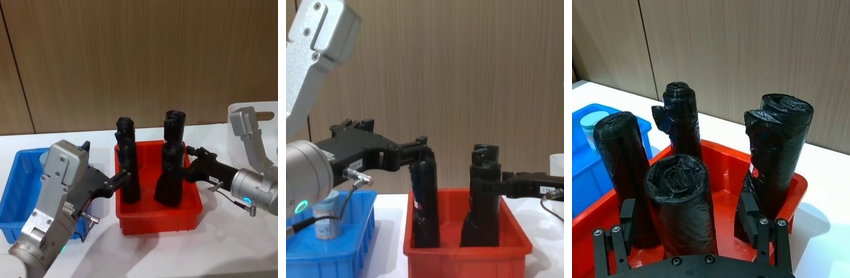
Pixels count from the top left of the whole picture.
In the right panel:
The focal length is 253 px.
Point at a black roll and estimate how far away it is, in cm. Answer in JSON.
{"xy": [680, 203], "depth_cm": 14.3}
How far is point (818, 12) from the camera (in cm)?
33.4
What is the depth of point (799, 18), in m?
0.352
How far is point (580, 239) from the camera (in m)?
0.264
